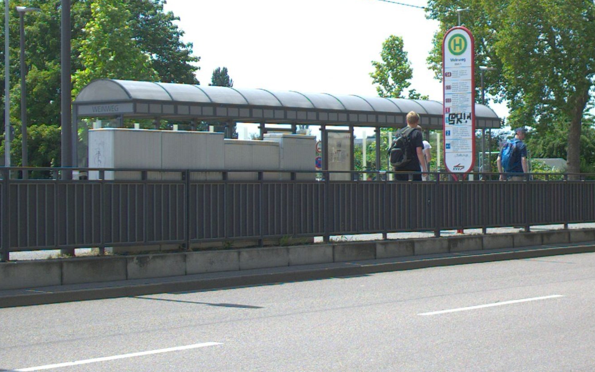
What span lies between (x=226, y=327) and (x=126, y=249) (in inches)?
155

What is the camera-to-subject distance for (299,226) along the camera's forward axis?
1948cm

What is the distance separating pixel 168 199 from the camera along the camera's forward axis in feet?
57.5

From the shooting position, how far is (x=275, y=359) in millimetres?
11292

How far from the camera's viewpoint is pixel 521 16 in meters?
76.1

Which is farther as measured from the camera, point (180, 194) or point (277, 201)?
point (277, 201)

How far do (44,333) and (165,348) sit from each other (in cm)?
141

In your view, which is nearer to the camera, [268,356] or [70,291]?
[268,356]

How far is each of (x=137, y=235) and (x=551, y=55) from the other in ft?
202

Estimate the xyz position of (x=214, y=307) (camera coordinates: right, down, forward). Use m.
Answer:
(-0.83, 1.19, 15.34)

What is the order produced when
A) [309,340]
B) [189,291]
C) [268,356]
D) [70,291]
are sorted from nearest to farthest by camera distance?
[268,356], [309,340], [70,291], [189,291]

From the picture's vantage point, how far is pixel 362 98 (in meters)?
40.6

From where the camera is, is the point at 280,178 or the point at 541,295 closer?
the point at 541,295

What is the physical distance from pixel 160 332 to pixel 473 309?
12.1 feet

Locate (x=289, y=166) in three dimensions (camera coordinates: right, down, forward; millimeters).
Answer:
(-100, -251, 19520)

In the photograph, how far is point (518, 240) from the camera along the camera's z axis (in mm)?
23940

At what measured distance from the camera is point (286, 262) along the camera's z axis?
19.1m

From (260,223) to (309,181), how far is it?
1132mm

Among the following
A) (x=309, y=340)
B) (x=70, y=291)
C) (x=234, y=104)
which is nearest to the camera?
(x=309, y=340)

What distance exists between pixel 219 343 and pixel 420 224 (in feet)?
32.2

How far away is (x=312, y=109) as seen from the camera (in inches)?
1512

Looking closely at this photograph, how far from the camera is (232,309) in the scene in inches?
590

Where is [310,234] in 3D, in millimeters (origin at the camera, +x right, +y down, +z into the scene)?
(165, 623, 19812)
